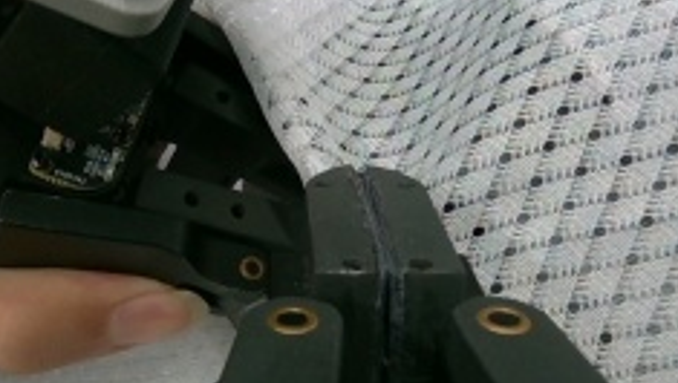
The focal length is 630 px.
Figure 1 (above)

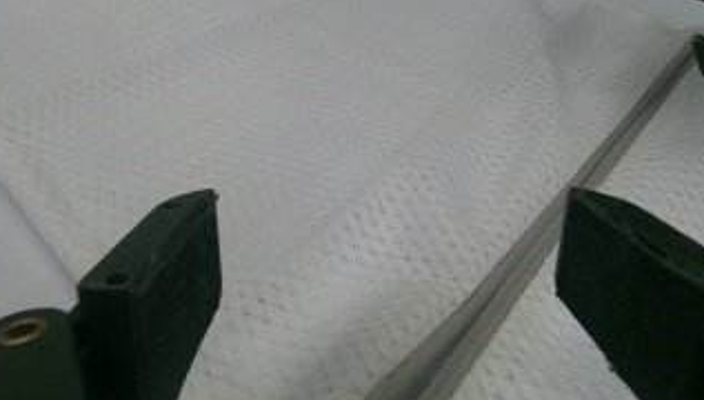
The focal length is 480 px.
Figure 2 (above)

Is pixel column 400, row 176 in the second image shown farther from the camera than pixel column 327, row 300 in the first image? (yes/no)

Yes

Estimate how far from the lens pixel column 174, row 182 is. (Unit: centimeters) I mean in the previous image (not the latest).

10.5

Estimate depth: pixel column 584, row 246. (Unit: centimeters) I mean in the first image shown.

14.0

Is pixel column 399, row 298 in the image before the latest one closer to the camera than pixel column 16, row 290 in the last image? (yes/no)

Yes

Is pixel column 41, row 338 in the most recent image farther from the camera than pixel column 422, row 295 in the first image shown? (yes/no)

No

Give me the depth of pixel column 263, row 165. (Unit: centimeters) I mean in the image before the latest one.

15.4

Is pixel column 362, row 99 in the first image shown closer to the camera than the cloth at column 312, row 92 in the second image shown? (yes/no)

Yes

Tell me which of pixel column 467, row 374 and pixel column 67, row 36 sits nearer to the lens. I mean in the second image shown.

pixel column 467, row 374

